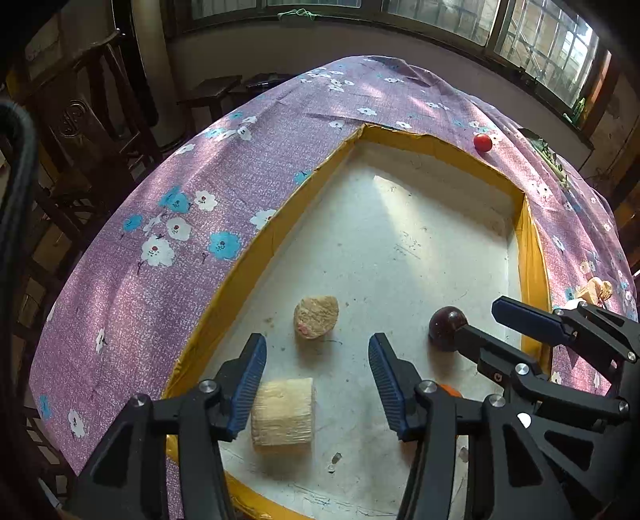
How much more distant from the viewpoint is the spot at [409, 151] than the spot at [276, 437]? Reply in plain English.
12.5cm, approximately.
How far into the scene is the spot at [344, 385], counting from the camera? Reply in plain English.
Somewhere near 13.1cm.
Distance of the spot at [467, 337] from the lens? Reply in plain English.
Its depth is about 11.1cm.
